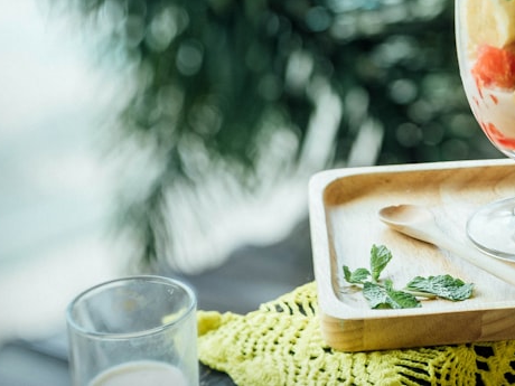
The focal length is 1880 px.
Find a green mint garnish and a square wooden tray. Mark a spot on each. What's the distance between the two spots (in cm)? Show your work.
Green mint garnish: at (406, 293), depth ≈ 81.3 cm
Square wooden tray: at (493, 300), depth ≈ 81.5 cm
Offset in the image plane ≈ 3.7 cm
Depth offset = 81.5 - 81.3 = 0.2 cm
Straight-line distance = √(offset in the image plane² + depth offset²) = √(3.7² + 0.2²) = 3.7 cm
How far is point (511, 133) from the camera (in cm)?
85.5
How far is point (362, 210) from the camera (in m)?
0.903
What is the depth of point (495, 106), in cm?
85.0
